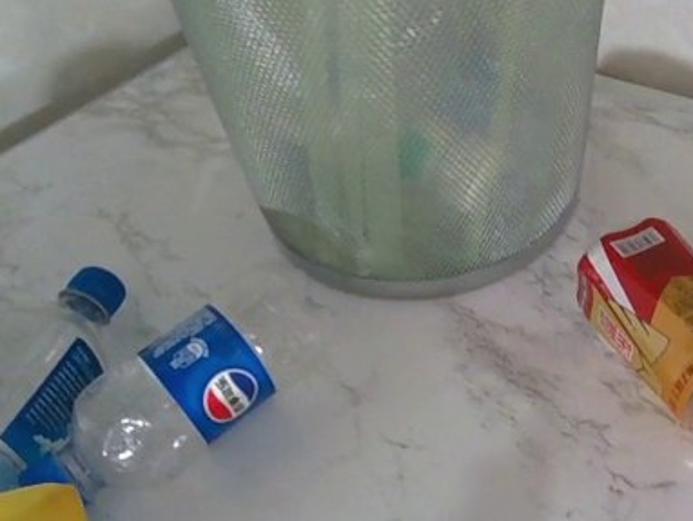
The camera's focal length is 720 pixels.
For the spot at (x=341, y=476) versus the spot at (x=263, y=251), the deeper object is the spot at (x=263, y=251).
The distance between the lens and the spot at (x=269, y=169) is 39.3 cm.
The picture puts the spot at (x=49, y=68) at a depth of 70.7 cm.
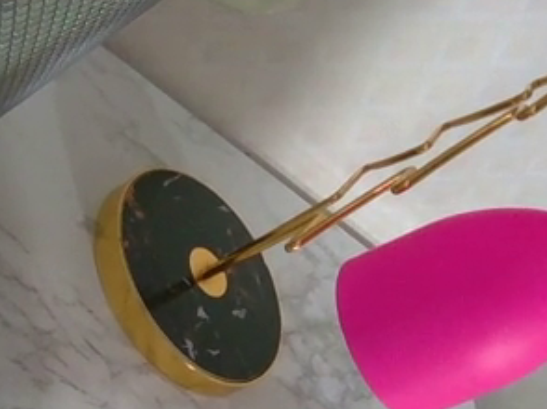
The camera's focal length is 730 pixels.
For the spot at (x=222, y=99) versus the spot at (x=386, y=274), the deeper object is the spot at (x=222, y=99).
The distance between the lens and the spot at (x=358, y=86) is 61.4 cm.
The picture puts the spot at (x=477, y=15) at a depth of 56.9 cm.
